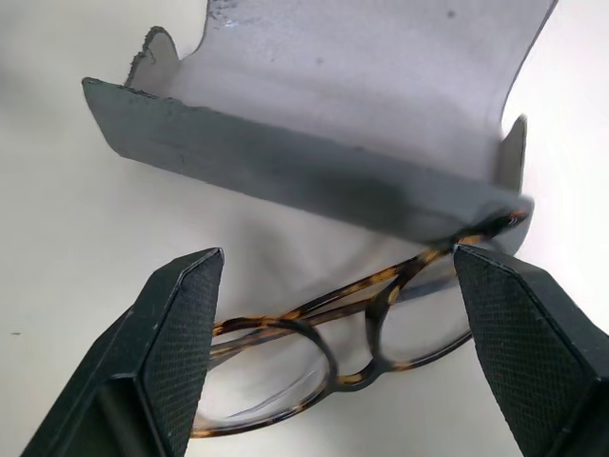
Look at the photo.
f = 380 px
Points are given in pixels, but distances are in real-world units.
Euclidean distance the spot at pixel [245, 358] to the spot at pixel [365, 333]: 0.04 m.
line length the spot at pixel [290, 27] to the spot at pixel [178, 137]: 0.09 m.
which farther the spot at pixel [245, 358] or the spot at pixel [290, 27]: The spot at pixel [290, 27].
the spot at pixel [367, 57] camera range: 0.18 m.
